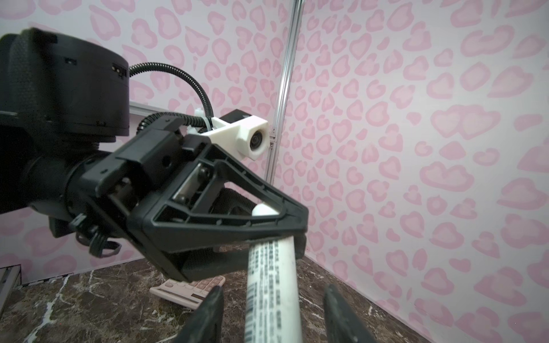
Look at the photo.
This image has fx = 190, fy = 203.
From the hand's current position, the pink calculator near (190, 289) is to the left.
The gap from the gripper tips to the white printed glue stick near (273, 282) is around 0.5 centimetres.
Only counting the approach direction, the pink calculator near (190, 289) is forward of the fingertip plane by 22.1 centimetres.
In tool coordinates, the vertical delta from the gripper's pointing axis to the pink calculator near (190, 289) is 33.7 centimetres down.
